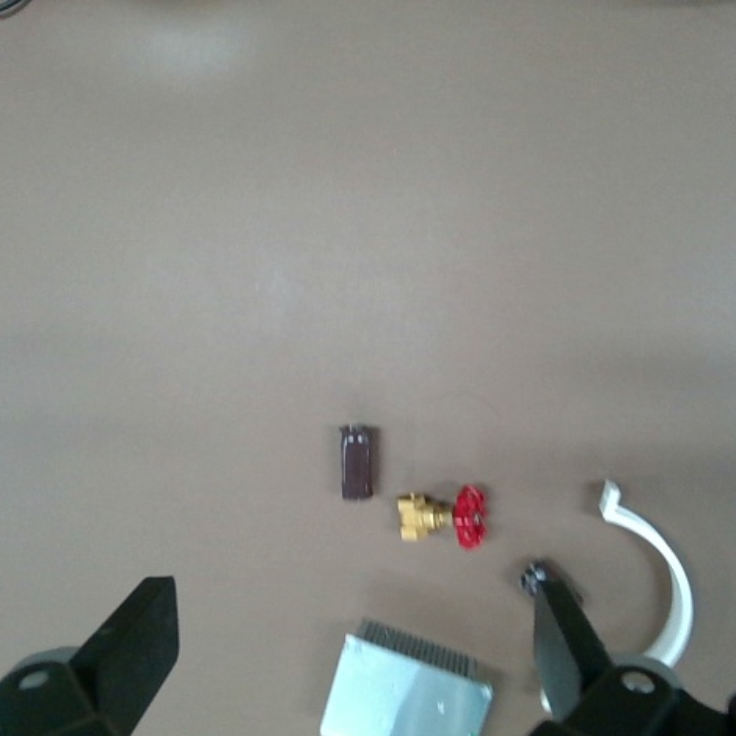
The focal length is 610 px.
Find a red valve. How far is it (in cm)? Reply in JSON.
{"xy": [471, 502], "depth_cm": 49.1}
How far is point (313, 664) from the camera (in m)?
0.56
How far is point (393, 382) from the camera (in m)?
0.53
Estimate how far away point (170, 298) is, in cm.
55.3
